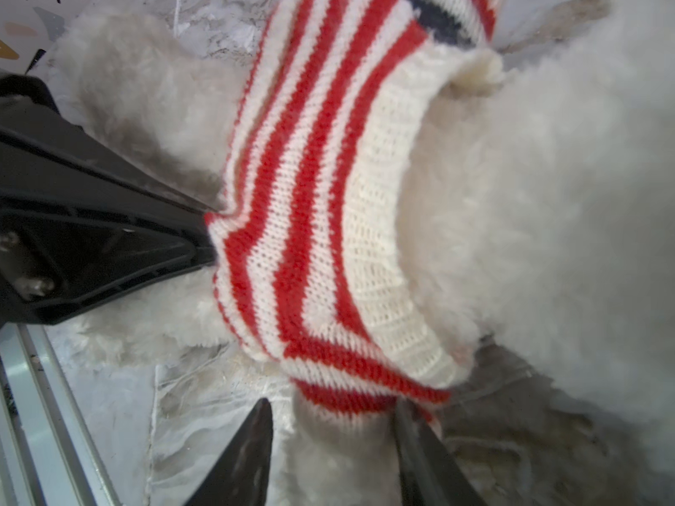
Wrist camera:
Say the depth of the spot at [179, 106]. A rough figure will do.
About 12 cm
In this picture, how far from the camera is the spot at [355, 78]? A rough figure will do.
About 8 cm
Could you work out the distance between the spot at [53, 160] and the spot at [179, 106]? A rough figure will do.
About 5 cm
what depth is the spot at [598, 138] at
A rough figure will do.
About 6 cm
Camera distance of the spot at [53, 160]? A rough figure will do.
About 9 cm
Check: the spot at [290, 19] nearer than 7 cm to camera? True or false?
False
